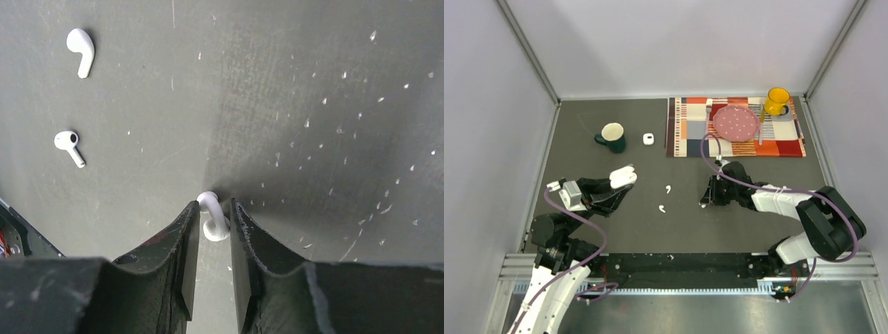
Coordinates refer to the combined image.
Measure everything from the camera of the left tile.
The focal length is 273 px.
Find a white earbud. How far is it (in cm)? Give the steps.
Location: (215, 222)
Edges: (209, 191), (220, 240)
Size in pixels = √((220 - 209)² + (240 - 191)²) = 50 px
Physical size ≈ 3.0 cm
Depth = focal length · physical size / size in pixels = 273 · 3.0 / 50 = 16.4 cm
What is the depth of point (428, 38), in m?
0.088
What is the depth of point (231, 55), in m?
0.127
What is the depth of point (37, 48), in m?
0.218
